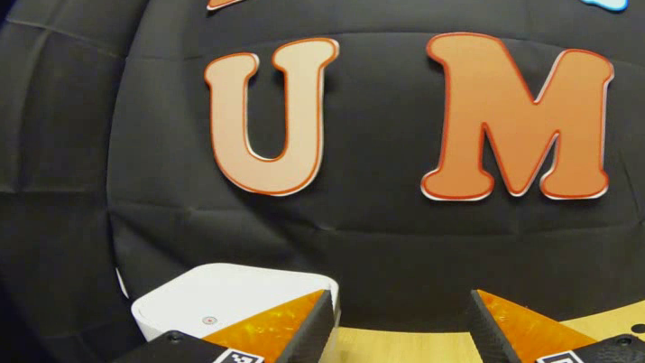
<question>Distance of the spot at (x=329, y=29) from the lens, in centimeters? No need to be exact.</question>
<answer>51 centimeters</answer>
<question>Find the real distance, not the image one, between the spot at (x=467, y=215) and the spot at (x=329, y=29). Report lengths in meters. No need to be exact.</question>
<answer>0.49 meters</answer>
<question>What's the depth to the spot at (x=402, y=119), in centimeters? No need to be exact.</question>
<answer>47 centimeters</answer>
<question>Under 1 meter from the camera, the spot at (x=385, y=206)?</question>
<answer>yes</answer>
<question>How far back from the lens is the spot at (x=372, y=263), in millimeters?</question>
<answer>532 millimeters</answer>
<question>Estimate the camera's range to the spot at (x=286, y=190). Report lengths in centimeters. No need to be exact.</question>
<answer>56 centimeters</answer>
